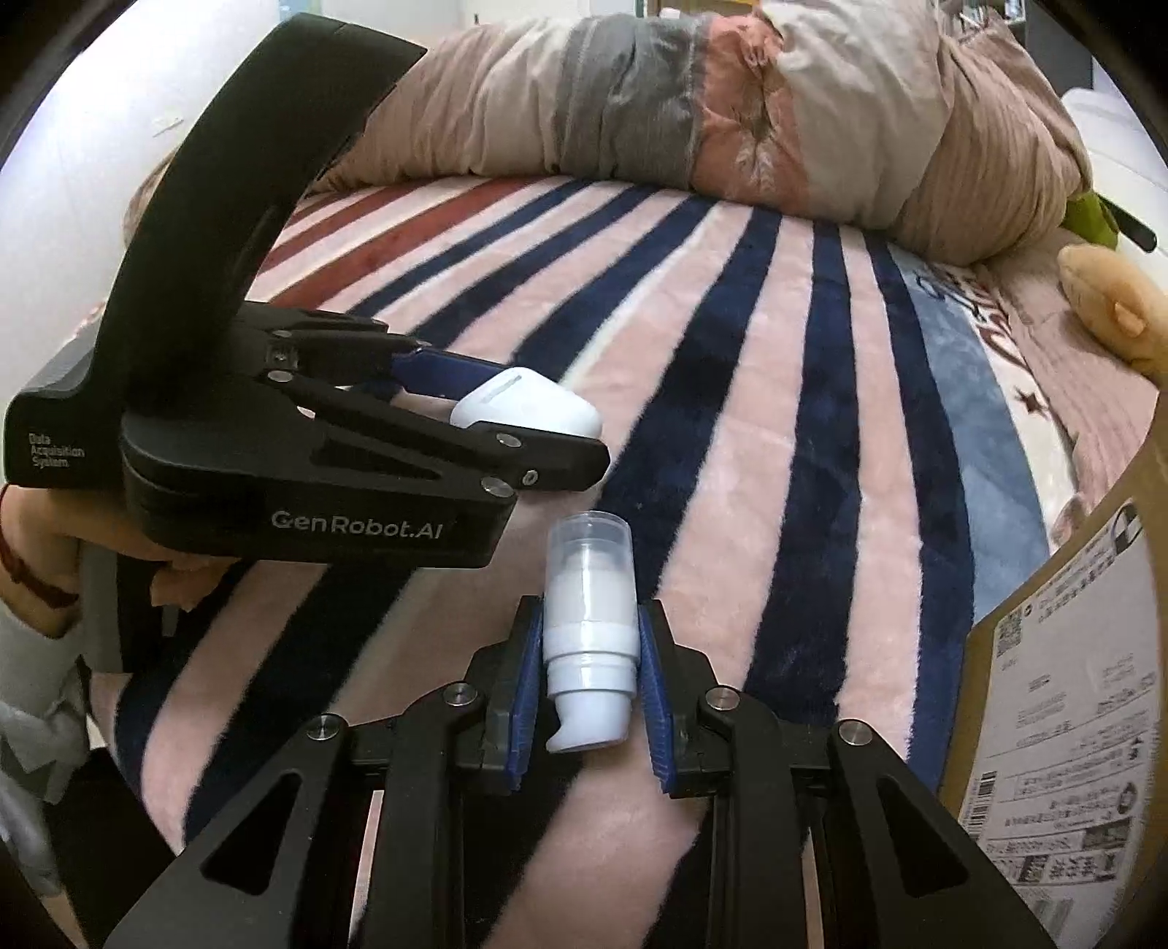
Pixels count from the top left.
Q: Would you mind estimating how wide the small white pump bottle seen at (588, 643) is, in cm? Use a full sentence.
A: From the image, the width of the small white pump bottle seen at (588, 643) is estimated at 2.5 cm.
